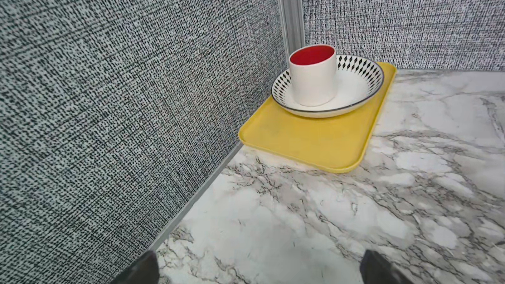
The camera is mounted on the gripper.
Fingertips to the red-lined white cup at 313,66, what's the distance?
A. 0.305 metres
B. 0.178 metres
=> A
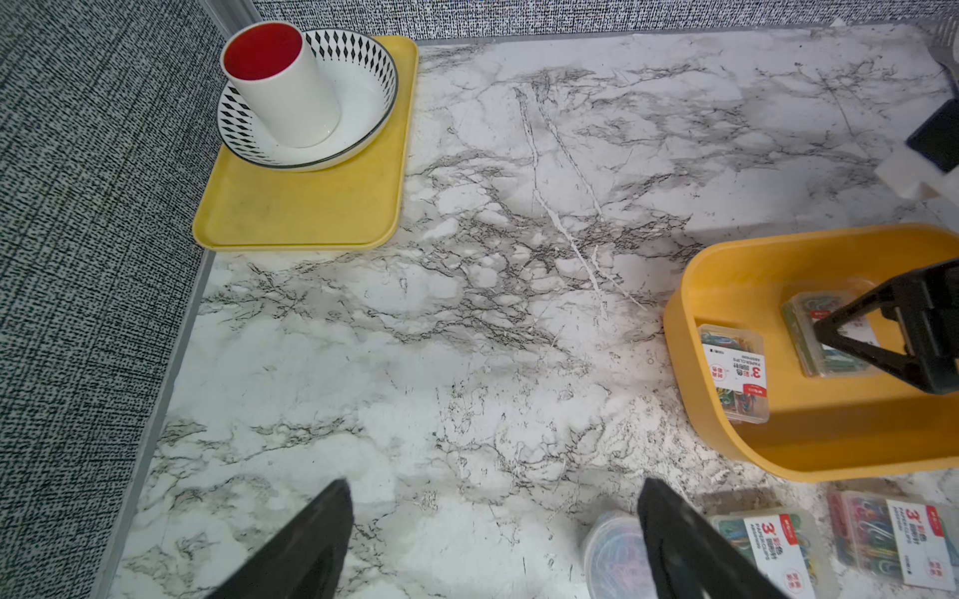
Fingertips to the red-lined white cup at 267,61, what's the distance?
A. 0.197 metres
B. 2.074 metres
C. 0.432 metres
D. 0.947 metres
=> C
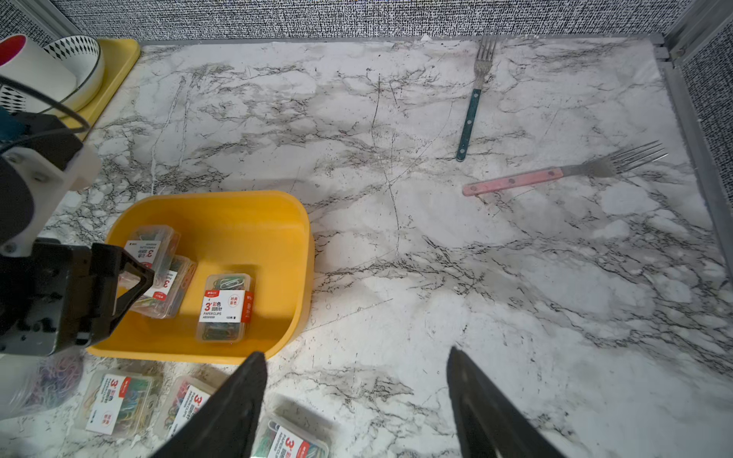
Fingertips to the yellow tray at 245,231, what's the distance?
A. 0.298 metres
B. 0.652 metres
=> A
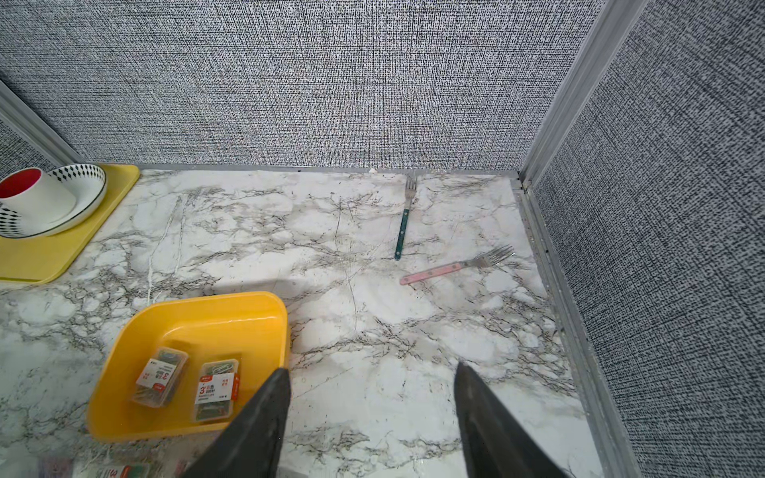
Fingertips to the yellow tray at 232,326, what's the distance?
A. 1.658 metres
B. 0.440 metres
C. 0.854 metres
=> B
